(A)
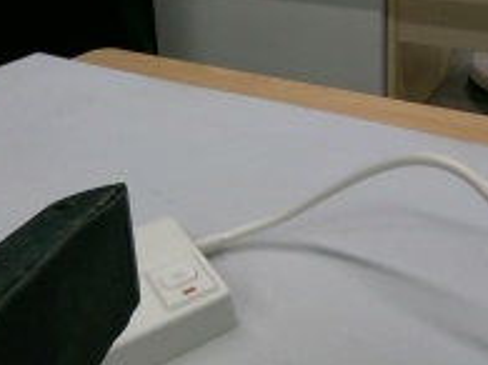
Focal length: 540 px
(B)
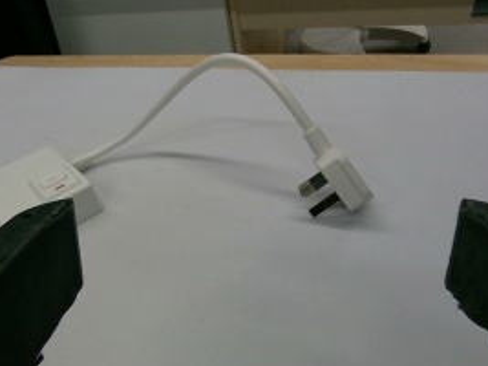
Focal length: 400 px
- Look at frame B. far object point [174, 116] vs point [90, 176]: Point [174, 116].
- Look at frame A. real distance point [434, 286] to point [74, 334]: 260 millimetres.
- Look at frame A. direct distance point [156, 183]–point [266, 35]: 1349 millimetres.
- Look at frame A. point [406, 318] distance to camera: 283 millimetres.
